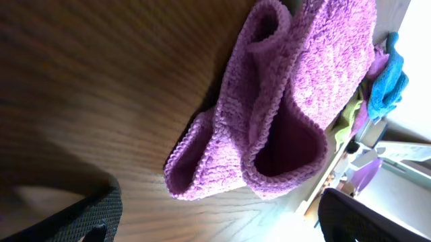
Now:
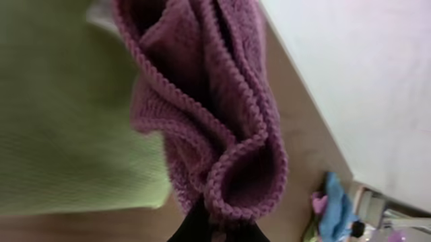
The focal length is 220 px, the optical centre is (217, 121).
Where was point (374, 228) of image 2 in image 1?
[367, 148]
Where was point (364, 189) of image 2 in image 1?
hidden
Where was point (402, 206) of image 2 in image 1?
[399, 132]
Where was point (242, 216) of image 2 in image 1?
on the gripper
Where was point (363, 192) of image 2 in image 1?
hidden
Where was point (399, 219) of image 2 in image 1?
[393, 143]
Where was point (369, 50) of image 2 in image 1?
out of view
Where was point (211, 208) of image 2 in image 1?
on the gripper
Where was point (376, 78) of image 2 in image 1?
out of view
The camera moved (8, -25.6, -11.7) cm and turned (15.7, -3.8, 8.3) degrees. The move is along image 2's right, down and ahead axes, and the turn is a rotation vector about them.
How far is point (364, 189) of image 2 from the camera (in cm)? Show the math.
Match in image 1: hidden, so can't triangulate
Depth: about 124.6 cm
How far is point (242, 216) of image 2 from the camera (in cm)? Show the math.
Match in image 1: it moves with the camera, so can't triangulate
Depth: about 6.6 cm
